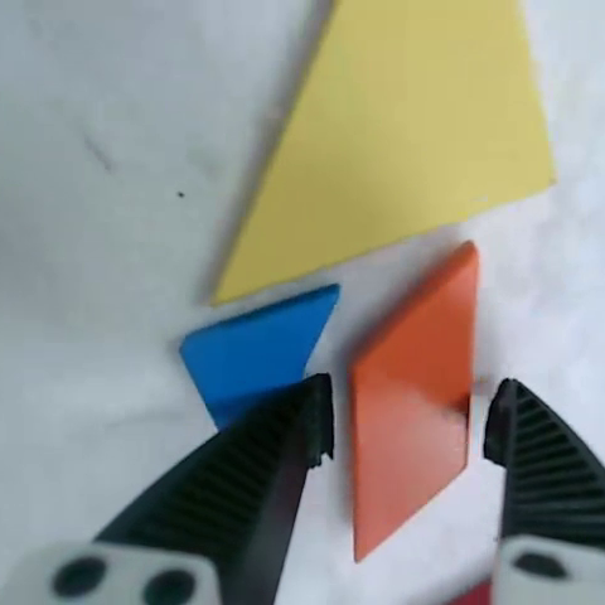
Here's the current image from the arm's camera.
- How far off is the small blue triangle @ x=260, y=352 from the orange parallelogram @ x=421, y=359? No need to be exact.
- 3 centimeters.
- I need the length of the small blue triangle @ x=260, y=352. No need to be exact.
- 3 centimeters.
